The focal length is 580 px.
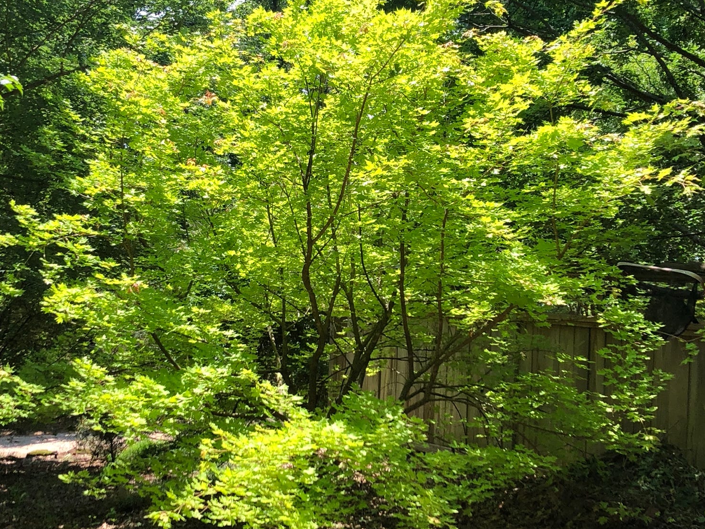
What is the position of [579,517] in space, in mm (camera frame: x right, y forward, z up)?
(1789, 4481, -1994)

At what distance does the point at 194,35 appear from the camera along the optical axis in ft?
21.5

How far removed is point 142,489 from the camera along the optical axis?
3845mm

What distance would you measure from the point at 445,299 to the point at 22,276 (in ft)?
17.0

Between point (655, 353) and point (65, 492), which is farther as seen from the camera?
point (65, 492)

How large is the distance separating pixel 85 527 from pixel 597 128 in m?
6.41

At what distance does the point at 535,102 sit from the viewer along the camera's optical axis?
16.2 feet

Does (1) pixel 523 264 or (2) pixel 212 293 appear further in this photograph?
(2) pixel 212 293

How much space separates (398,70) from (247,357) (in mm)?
2252

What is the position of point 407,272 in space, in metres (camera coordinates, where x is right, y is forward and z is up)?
(0.42, 4.38, -0.07)

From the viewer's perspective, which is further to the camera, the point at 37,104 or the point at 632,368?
the point at 37,104

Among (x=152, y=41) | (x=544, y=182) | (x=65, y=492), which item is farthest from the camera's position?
(x=65, y=492)

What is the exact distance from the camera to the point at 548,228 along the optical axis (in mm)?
5100

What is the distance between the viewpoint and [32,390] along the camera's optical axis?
4.14 meters

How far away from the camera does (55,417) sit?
4.78m

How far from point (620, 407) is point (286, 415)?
7.70 ft

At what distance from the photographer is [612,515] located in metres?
4.29

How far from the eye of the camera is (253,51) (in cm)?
653

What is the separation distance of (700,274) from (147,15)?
1119cm

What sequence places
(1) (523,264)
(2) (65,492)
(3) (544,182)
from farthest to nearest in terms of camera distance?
(2) (65,492) → (3) (544,182) → (1) (523,264)

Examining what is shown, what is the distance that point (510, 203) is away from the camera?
18.4 ft

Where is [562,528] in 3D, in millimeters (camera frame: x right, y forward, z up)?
(1673, 4532, -2106)

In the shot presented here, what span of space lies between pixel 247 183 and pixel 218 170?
0.24 m
